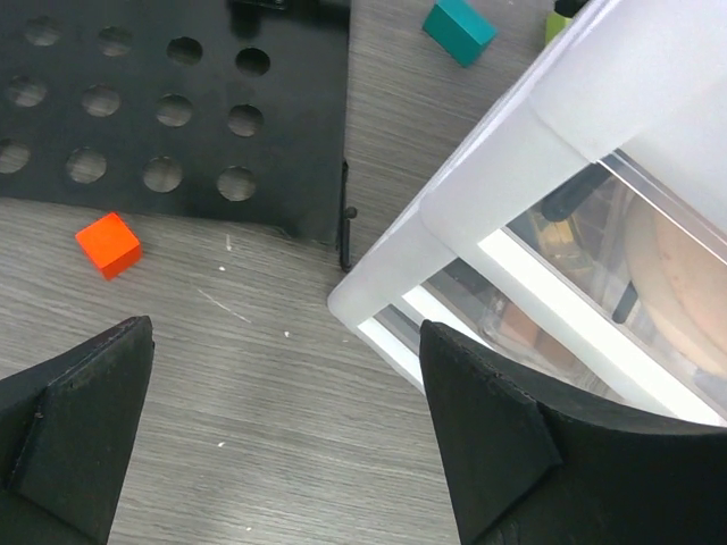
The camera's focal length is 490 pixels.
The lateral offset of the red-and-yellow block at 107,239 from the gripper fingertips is 9.8 cm left.
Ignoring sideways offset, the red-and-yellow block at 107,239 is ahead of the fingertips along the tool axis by 10.3 cm.
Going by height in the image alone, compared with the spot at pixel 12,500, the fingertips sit higher.
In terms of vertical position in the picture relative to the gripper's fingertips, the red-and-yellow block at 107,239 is further up.
